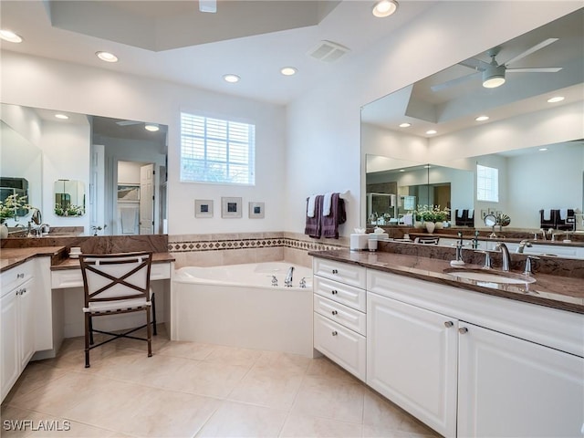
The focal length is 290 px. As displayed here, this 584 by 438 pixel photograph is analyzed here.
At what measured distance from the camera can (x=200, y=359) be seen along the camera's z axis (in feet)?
7.77

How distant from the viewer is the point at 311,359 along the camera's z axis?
237 cm

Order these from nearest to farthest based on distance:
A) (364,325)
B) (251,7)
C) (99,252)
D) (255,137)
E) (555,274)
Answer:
(555,274)
(364,325)
(251,7)
(99,252)
(255,137)

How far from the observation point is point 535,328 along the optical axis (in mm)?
1078

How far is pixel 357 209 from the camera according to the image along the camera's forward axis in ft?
8.70

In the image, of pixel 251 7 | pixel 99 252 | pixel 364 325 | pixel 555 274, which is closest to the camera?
pixel 555 274

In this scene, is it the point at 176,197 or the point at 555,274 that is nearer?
the point at 555,274

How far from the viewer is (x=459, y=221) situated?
1961 millimetres

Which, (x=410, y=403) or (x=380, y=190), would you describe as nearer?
(x=410, y=403)

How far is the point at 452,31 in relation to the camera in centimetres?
189

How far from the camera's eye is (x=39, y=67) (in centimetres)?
259

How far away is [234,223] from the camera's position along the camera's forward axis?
3496 millimetres

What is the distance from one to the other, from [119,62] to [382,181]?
2622 millimetres

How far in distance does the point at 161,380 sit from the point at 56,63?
2880 millimetres

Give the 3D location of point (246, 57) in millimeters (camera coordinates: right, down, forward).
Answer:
(-402, -1441, 2604)

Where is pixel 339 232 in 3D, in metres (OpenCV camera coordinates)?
(0.47, 0.13, 2.84)

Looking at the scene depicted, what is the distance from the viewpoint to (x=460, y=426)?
1320 millimetres

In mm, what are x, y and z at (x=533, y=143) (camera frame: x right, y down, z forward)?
(1302, -406, 1579)

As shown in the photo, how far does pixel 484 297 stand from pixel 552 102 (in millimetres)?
1099

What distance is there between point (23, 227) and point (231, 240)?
6.14 ft

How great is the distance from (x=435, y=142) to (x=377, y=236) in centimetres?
84

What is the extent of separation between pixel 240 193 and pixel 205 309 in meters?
1.44

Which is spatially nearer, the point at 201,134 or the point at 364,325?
the point at 364,325
